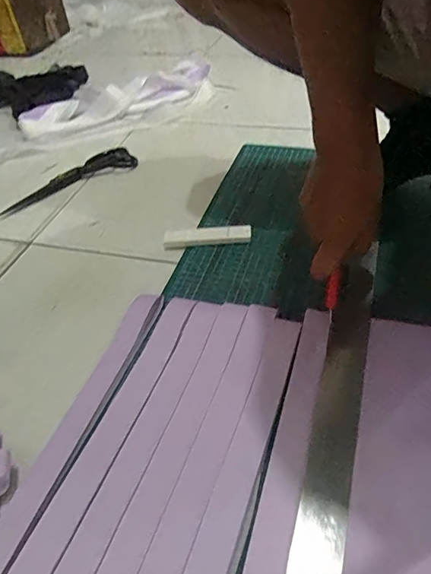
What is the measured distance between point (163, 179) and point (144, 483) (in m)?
0.51

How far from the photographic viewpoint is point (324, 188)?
0.43m

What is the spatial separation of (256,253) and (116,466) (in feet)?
1.01

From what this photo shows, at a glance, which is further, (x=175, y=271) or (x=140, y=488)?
(x=175, y=271)

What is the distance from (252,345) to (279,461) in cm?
12.4

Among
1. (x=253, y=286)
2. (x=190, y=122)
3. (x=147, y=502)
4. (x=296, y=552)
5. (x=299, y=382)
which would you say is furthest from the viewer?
(x=190, y=122)

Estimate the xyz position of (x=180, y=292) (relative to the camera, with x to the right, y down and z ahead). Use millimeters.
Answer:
(-41, 8, 515)

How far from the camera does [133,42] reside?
139.4 cm

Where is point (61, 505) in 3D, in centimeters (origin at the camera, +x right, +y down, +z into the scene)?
(-12.2, 17.6, 33.5)

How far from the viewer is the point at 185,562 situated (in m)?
0.29

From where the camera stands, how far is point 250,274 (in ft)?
1.72

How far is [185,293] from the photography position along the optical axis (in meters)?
0.51

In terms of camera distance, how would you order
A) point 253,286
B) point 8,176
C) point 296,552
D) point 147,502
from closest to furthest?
1. point 296,552
2. point 147,502
3. point 253,286
4. point 8,176

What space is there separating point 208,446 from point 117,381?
11.8 centimetres

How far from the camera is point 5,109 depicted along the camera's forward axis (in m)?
1.00

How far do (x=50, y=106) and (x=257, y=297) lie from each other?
0.67 meters

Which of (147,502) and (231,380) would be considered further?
(231,380)

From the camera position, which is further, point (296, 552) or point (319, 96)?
point (319, 96)

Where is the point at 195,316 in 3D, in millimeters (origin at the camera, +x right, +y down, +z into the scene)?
(-20, 34, 463)

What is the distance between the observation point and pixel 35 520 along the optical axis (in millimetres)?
329

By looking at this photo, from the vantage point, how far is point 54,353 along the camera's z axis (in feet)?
1.57

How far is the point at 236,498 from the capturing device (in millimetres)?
324

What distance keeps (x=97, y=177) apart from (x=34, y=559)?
0.57 meters
